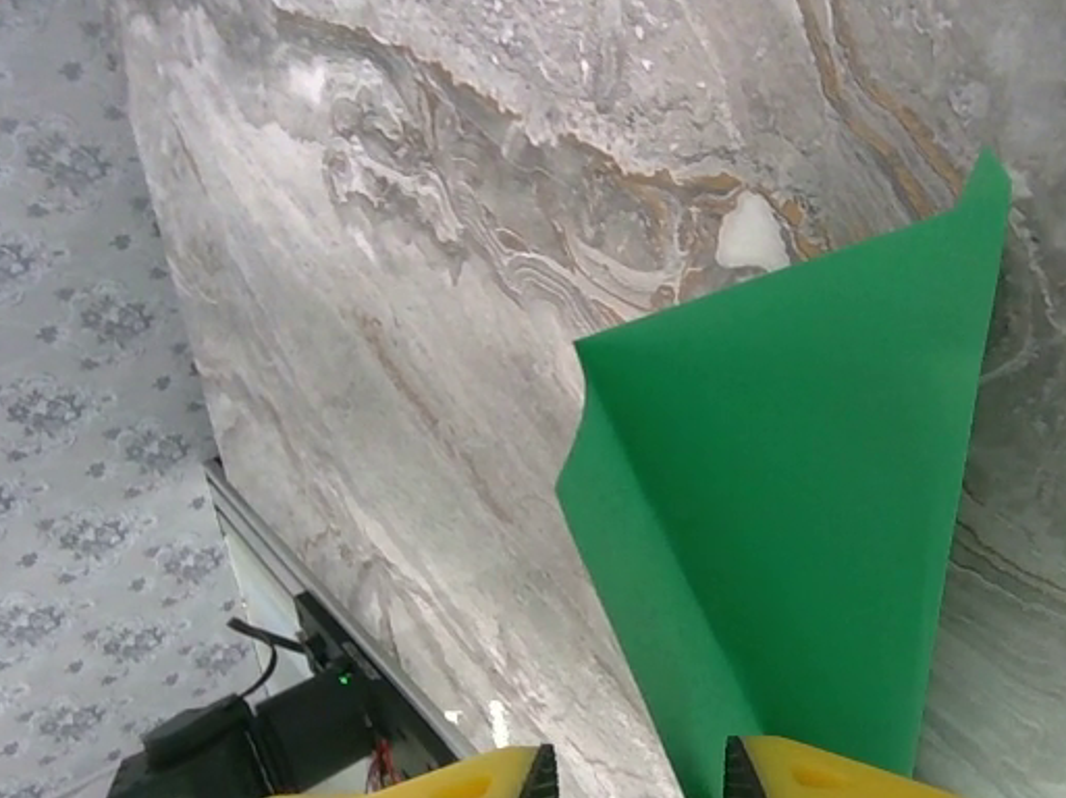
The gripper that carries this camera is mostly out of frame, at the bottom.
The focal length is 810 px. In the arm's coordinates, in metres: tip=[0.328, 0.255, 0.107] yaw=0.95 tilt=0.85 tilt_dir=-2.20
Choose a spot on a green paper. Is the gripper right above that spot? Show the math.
Green paper: at (761, 479)
Going straight down, the gripper lands at: (1025, 510)
Error right in the image ≈ -0.025 m
Error up in the image ≈ 0.013 m
Image right, in the arm's axes = (cos(yaw), sin(yaw)) = (cos(0.95), sin(0.95)) = (0.582, 0.813)
Image up, in the arm's axes = (-sin(yaw), cos(yaw)) = (-0.813, 0.582)
Move = error right · image right + error up · image up = -0.025 · (0.582, 0.813) + 0.013 · (-0.813, 0.582) = (-0.025, -0.013) m
Target = tip + move = (0.328, 0.255) + (-0.025, -0.013) = (0.303, 0.242) m
Length of the move = √((-0.025)² + (-0.013)²) = 0.028 m
Lined up (within 0.02 m)? 0.028 ≥ 0.02, so no
